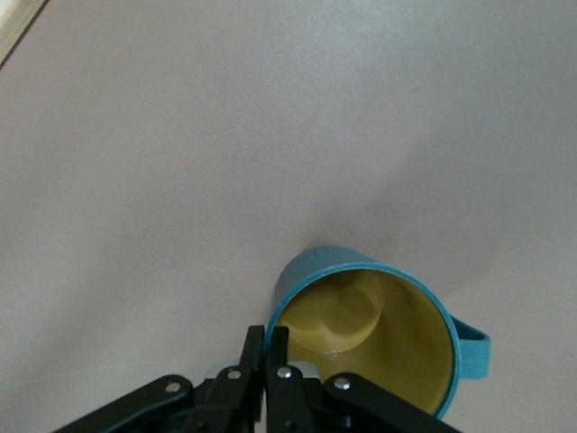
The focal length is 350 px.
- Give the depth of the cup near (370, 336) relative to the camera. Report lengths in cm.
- 22.3 cm
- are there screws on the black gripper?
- yes, there are a few silver screws on it.
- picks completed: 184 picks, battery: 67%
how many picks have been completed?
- 184 picks
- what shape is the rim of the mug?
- round, like a circle
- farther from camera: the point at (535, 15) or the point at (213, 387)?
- The point at (535, 15)
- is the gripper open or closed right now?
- closed, or nearly so
